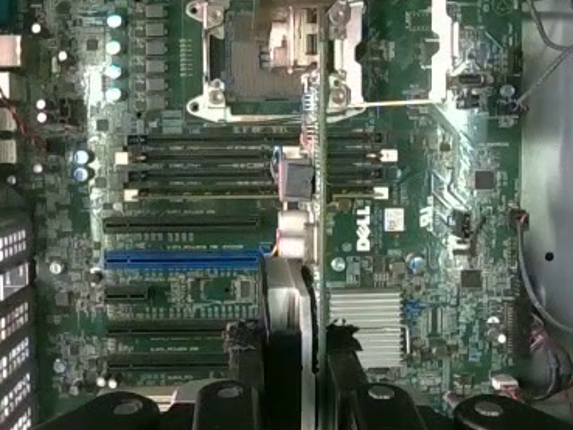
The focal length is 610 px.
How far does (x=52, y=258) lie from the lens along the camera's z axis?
0.352m

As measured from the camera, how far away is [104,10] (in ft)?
1.103

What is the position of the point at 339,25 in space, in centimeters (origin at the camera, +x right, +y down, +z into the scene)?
(3.0, -10.6, 33.8)

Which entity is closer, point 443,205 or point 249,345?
point 249,345

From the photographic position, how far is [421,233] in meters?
0.360

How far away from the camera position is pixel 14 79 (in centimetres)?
31.8

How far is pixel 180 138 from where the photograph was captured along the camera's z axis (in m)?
0.344

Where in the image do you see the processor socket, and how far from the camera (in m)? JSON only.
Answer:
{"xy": [235, 62], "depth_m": 0.342}

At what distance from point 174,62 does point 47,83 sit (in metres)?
0.074

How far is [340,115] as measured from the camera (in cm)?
34.9

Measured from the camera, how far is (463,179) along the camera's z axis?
357 millimetres

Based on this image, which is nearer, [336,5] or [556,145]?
[336,5]

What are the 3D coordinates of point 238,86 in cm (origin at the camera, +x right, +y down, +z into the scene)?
(-2.7, -7.3, 34.3)

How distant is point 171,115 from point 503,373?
246 millimetres

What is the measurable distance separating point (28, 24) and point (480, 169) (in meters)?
0.273

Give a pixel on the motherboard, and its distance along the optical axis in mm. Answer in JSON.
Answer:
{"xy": [182, 303], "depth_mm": 357}

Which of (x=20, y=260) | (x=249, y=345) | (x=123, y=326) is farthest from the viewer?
(x=123, y=326)

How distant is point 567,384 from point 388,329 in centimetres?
11.3

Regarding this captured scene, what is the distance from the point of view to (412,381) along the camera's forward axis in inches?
14.55
